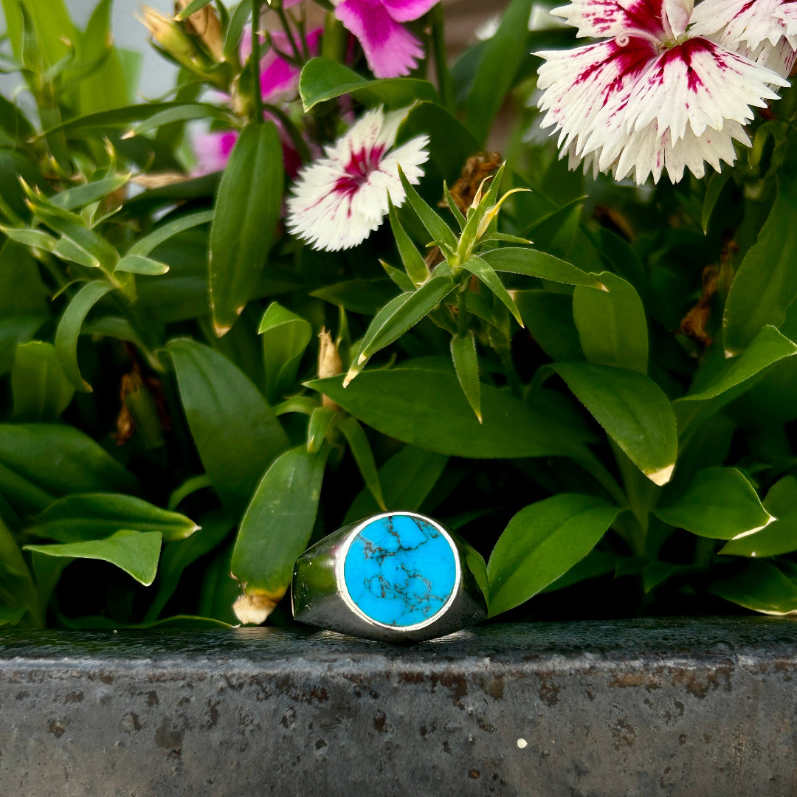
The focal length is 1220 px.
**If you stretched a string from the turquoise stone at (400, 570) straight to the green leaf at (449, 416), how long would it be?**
around 34 millimetres

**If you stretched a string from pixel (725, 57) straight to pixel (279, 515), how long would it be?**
around 84 millimetres

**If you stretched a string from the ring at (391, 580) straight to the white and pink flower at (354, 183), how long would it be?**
around 72 millimetres

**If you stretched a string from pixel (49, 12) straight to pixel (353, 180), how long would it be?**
around 96 millimetres

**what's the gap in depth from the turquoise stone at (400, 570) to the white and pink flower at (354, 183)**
around 45 millimetres

